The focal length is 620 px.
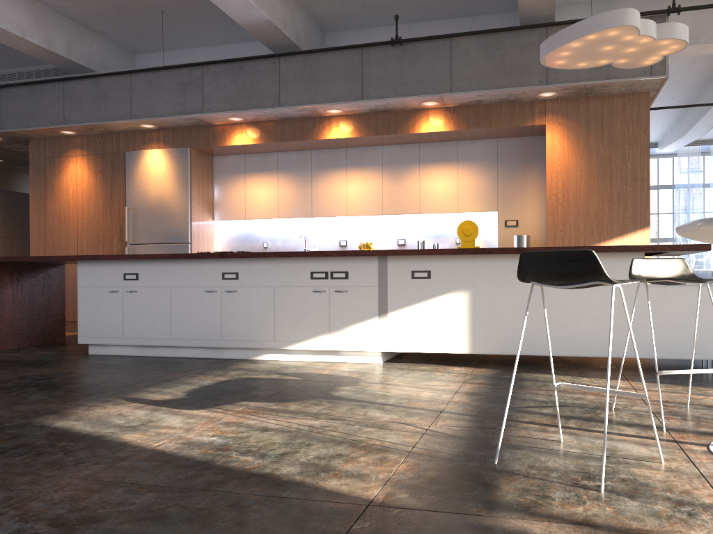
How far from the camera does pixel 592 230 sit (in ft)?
22.2

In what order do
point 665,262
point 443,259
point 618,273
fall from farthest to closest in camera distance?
point 443,259, point 618,273, point 665,262

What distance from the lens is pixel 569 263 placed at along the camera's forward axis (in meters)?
2.24

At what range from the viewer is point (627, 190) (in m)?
6.66

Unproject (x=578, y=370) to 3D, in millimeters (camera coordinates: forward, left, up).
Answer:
(4798, -1522, -700)

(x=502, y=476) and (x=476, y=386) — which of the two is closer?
(x=502, y=476)

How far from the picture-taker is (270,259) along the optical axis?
5450 mm

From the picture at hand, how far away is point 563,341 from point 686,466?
2494 mm

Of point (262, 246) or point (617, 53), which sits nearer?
point (617, 53)

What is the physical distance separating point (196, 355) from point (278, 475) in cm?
369

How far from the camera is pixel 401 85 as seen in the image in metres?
6.80

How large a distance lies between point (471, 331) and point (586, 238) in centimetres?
249

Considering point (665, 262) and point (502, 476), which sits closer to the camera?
point (502, 476)

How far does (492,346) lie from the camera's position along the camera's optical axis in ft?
16.3

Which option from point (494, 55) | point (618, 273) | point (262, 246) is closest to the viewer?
point (618, 273)

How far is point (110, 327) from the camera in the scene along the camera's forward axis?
5.87 meters

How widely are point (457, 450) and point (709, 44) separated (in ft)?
21.3

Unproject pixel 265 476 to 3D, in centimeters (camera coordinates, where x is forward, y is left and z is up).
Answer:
(226, 43, -72)

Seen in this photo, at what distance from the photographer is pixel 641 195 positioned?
6624 mm

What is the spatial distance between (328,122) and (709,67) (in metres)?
6.21

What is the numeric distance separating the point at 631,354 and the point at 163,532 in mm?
3867

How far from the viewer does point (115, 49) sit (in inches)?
333

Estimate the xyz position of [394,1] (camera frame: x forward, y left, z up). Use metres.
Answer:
(7.22, -0.13, 3.27)
